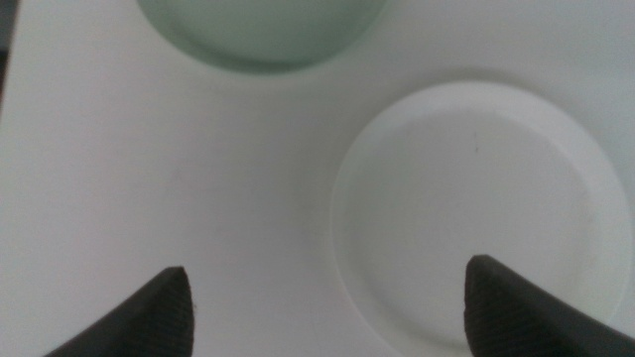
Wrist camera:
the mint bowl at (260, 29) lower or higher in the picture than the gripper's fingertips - Higher.
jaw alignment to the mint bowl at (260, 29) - Left by 1.7 in, then up by 2.2 in.
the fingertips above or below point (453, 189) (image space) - Below.
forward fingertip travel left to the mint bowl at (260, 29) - 9.4 in.
